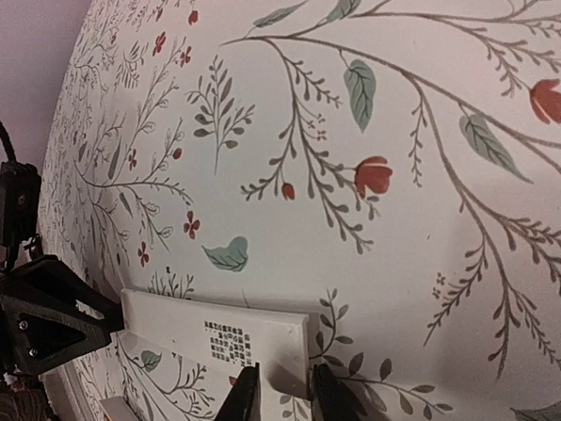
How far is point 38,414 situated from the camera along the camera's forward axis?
5.410 feet

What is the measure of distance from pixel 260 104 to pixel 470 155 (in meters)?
0.078

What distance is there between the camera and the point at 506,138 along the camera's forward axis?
0.063 meters

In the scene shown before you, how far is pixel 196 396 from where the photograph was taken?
140 mm

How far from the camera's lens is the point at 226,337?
0.114 m

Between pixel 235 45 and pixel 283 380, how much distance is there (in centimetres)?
13.5

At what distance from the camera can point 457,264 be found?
7.1 centimetres

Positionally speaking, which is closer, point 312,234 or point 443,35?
point 443,35

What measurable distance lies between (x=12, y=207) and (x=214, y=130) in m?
0.149

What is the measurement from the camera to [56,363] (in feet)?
0.525

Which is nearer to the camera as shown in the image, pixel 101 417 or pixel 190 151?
pixel 190 151

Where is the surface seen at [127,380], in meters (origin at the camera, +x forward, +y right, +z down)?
(0.199, -0.114, 0.127)

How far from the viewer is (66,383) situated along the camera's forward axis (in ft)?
1.204

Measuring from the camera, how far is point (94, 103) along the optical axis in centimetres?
26.9

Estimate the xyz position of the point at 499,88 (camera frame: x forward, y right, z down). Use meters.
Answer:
(0.064, 0.055, -0.031)

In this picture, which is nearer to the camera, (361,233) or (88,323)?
(361,233)

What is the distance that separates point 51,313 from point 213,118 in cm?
15.2

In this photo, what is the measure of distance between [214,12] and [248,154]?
89 mm

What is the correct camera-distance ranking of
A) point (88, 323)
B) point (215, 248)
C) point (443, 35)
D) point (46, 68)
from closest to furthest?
1. point (443, 35)
2. point (215, 248)
3. point (88, 323)
4. point (46, 68)

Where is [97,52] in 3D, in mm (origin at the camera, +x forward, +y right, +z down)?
(296, -209, -181)

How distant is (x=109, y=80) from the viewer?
0.246 metres

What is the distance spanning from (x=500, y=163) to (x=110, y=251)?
0.235 meters

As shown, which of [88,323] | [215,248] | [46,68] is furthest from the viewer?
[46,68]
